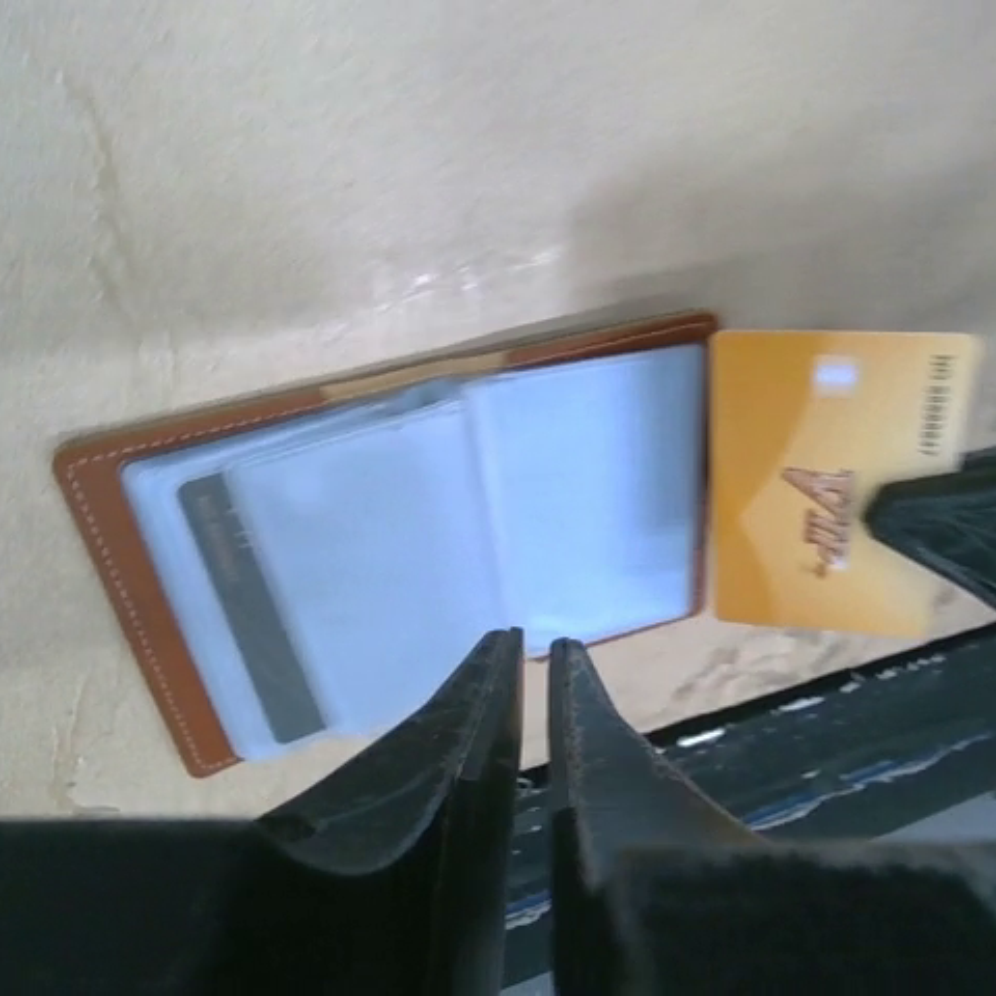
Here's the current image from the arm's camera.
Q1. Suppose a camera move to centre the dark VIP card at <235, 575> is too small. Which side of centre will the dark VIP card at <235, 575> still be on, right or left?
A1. Left.

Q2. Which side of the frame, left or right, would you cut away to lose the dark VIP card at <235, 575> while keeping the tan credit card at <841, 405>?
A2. Left.

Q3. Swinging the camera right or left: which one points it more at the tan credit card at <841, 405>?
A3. Right.

